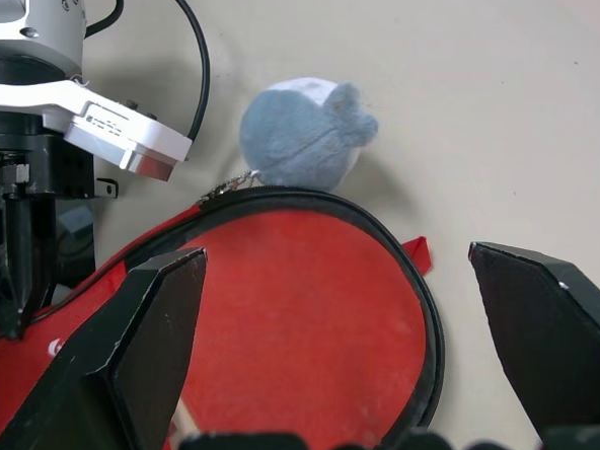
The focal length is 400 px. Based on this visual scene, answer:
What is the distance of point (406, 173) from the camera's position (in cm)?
30.6

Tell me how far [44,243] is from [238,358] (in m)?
0.12

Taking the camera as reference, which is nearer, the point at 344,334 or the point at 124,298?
the point at 124,298

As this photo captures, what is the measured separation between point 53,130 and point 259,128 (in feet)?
0.36

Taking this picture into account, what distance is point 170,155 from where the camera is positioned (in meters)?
0.18

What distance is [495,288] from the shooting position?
0.299ft

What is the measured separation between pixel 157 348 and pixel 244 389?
0.14m

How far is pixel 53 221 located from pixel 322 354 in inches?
6.35

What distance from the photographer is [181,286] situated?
8.4cm

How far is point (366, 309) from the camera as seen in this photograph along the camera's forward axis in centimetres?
23.1

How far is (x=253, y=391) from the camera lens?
0.20 m

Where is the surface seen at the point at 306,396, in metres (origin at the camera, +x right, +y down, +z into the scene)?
(0.003, 0.086, 0.202)

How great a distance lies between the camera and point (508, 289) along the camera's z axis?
0.281ft

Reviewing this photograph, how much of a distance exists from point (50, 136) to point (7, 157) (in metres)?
0.02

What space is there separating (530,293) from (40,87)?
0.20m

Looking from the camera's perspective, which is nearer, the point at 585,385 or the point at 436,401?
the point at 585,385

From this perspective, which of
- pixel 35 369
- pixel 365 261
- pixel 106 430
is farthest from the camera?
pixel 365 261

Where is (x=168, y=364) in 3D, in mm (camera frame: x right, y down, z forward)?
(-25, 26, 75)

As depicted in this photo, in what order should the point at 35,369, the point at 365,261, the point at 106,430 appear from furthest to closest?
the point at 365,261 → the point at 35,369 → the point at 106,430

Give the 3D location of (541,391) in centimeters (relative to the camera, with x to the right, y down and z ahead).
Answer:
(4.5, 3.1, 7.4)

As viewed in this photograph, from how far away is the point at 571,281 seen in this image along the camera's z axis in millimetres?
72

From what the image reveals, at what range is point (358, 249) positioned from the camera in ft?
0.81
